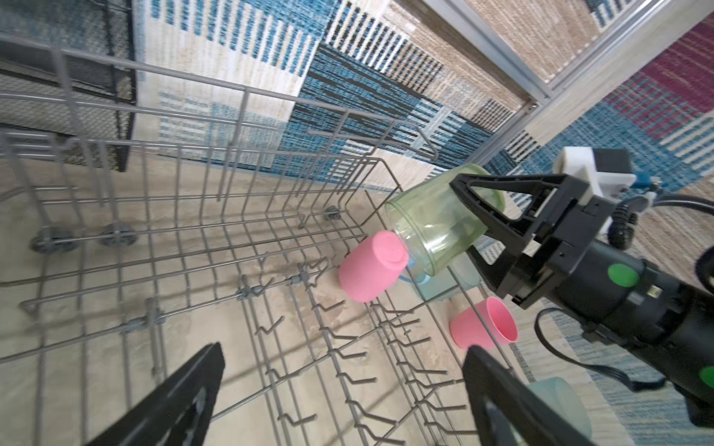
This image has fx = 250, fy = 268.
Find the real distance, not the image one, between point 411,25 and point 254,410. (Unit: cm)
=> ~55.9 centimeters
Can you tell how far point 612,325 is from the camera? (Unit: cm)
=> ~17.0 centimeters
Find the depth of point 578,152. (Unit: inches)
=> ~8.9 inches
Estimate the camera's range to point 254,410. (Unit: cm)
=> ~29.3 centimeters
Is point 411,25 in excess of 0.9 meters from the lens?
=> No
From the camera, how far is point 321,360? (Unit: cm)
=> ~32.9 centimeters
